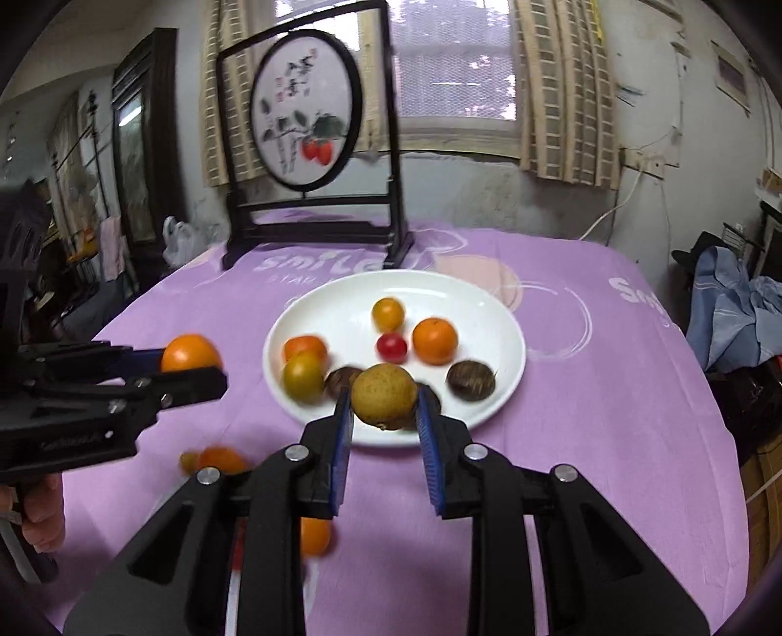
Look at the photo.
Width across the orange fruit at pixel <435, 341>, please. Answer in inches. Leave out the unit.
1.7
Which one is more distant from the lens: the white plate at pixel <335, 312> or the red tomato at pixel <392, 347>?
white plate
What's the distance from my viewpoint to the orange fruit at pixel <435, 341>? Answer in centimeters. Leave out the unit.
27.2
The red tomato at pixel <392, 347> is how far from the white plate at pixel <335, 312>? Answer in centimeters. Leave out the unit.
11.1
